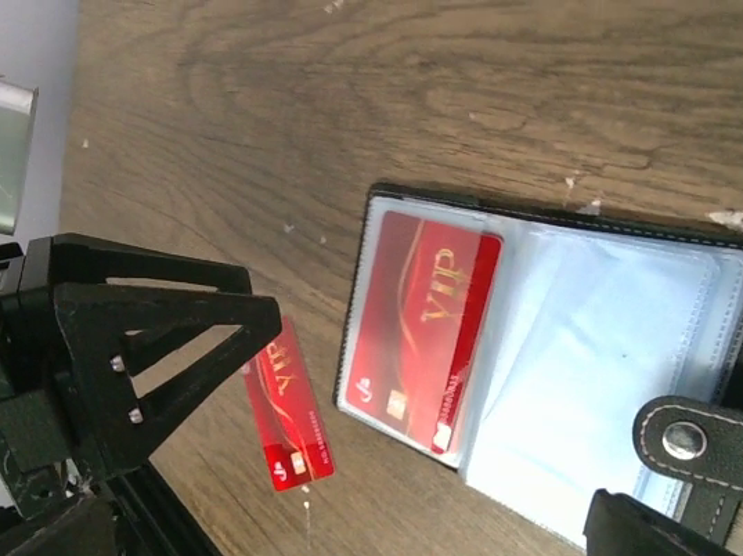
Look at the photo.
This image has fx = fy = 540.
(1) Perspective aside, which is smaller, the red credit card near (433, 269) or the metal snap?
Solution: The metal snap
(2) vertically in the picture, does the metal snap go down or up to reach the red credit card?
Solution: Up
(3) which way does the metal snap need to move to get to the red credit card? left or right?
Solution: Left
(4) When the metal snap is moved over to the red credit card, does it end up farther from the camera or closer to it?
Solution: Farther
